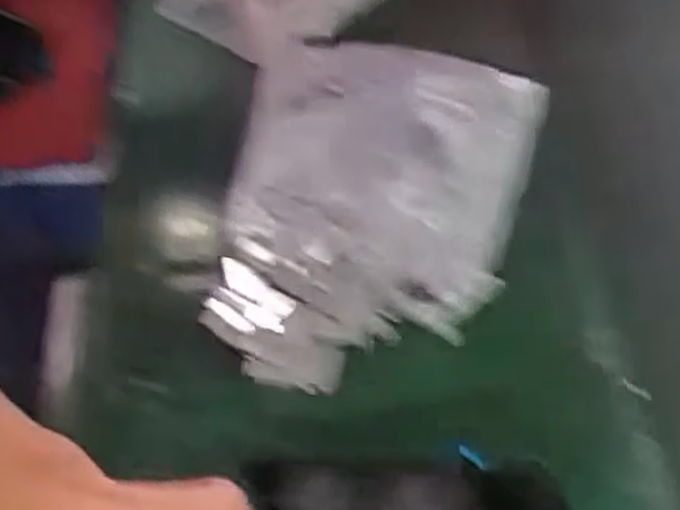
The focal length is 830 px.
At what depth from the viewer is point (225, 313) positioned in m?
0.45

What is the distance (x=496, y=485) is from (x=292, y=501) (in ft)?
0.26

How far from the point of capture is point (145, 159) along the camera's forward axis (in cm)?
64.2

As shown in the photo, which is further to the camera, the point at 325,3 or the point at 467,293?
the point at 325,3

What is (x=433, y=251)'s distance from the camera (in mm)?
457

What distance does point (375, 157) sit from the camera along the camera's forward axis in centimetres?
47.2

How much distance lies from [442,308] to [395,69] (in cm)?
14.7

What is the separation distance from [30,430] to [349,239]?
0.678ft

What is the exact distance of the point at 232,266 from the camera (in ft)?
1.55

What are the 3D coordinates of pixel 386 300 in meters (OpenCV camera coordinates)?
(0.025, 0.025, 0.458)

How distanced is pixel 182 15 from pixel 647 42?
1.802 feet

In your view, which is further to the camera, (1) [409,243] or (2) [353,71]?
(2) [353,71]

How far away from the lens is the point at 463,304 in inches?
17.80

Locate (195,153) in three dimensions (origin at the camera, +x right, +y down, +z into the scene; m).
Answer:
(-0.104, -0.073, 0.599)

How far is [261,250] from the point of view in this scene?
46.0 centimetres

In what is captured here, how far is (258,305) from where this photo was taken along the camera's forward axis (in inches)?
17.96

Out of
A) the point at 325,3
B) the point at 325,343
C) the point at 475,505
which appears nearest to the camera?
the point at 475,505

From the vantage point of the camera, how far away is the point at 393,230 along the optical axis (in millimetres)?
465

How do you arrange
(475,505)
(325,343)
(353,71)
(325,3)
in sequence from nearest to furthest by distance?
(475,505) → (325,343) → (353,71) → (325,3)

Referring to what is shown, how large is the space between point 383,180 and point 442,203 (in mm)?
37

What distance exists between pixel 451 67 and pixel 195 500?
0.30m

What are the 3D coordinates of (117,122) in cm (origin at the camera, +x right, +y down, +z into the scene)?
(-16.8, -10.0, 63.0)
